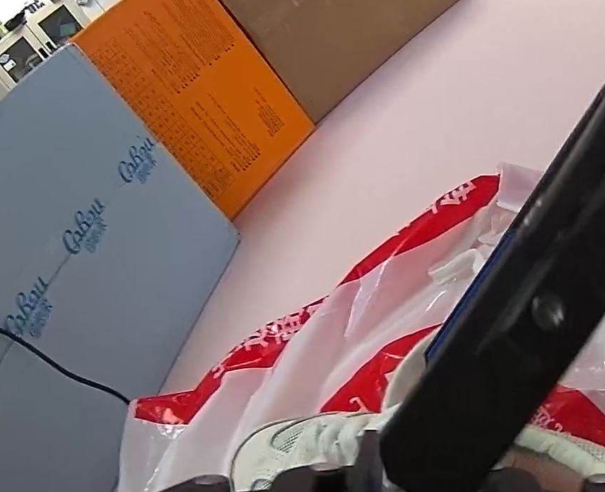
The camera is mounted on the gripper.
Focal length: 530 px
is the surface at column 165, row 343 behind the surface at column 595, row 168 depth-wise yep
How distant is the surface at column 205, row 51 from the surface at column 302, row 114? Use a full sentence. A straight line from the surface at column 302, row 114 to the surface at column 205, row 51 would be 154 mm long.
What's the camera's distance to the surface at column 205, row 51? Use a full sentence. Relative to the camera, the surface at column 205, row 51 sits at a depth of 595 mm.
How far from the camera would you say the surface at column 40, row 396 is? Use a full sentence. The surface at column 40, row 396 has a depth from the camera of 367 mm.
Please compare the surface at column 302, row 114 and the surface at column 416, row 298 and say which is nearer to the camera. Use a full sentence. Between the surface at column 302, row 114 and the surface at column 416, row 298, the one that comes first in depth is the surface at column 416, row 298.
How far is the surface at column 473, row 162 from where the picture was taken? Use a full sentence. The surface at column 473, row 162 sits 400 mm from the camera.
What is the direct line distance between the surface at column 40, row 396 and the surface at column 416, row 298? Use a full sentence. The distance from the surface at column 40, row 396 to the surface at column 416, row 298 is 294 mm.
